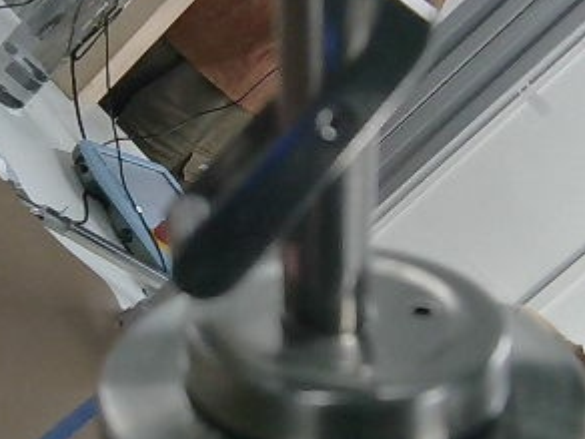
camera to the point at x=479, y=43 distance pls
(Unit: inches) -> 23.0
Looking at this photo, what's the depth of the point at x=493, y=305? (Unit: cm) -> 16.4
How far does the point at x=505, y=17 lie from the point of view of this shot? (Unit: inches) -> 22.9
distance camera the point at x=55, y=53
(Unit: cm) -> 108.7
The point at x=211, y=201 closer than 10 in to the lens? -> yep
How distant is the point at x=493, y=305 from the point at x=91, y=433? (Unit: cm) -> 41.2
